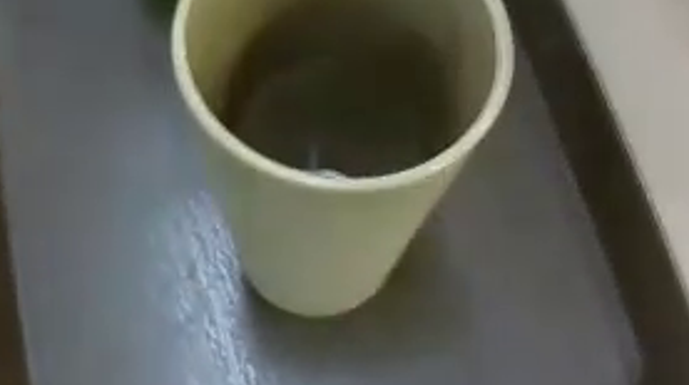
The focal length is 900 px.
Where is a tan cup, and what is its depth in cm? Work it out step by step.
Position in the image: (322, 237)
Edges: (207, 150), (511, 49)
Apparent span = sqrt((511 - 207)**2 + (150 - 49)**2) = 320 px
Actual span ~ 8.1 cm
Distance = focal length * actual span / apparent span = 900 * 8.1 / 320 = 22.8 cm
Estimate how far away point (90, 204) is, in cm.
37.8
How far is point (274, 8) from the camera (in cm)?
27.6
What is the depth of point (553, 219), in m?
0.381
